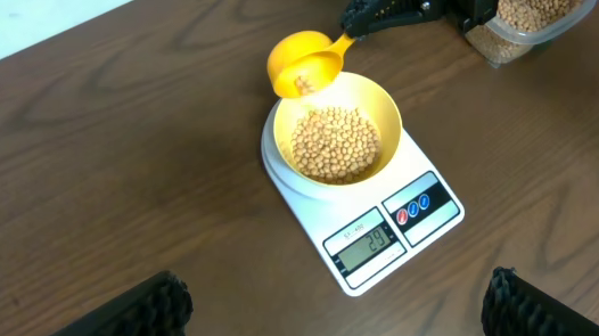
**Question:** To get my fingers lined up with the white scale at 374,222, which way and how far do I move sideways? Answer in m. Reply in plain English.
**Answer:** That's 0.035 metres right.

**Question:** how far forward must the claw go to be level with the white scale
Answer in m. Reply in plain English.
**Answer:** About 0.241 metres, forward only.

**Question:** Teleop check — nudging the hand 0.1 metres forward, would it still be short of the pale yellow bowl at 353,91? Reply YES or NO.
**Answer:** YES

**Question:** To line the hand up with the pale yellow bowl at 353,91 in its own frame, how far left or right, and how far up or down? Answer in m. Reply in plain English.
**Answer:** It's 0.014 metres right and 0.028 metres down in the gripper's frame.

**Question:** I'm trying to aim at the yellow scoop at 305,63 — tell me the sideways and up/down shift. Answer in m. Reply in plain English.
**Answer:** Just 0.027 metres left and 0.014 metres up.

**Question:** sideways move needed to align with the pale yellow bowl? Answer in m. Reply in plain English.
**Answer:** Approximately 0.014 metres right.

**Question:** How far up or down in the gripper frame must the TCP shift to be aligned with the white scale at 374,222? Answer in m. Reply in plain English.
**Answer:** The TCP, moving up or down in the gripper's frame to center on the white scale at 374,222, needs to go 0.146 metres down.

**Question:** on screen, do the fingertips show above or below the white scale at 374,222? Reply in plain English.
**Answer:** The fingertips appear below the white scale at 374,222 in the photo.

